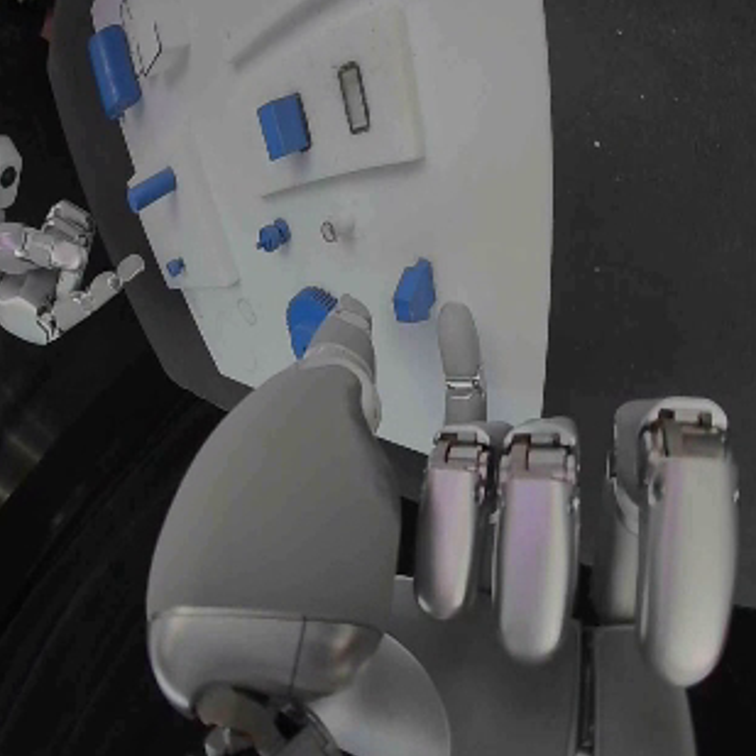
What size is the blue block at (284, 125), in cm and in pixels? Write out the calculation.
Actual size ≈ 2.2 cm
Edges: (277, 100), (292, 152)
Size in the image = sqrt((292 - 277)^2 + (152 - 100)^2) = 54 px
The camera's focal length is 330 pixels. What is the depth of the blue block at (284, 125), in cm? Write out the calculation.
Distance from the camera = focal length * actual size / size in the image = 330 * 2.2 / 54 = 13.4 cm
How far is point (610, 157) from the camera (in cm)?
9.6
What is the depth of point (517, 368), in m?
0.168
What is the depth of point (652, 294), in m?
0.113
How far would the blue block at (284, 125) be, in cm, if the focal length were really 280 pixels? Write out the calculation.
Distance from the camera = focal length * actual size / size in the image = 280 * 2.2 / 54 = 11.4 cm
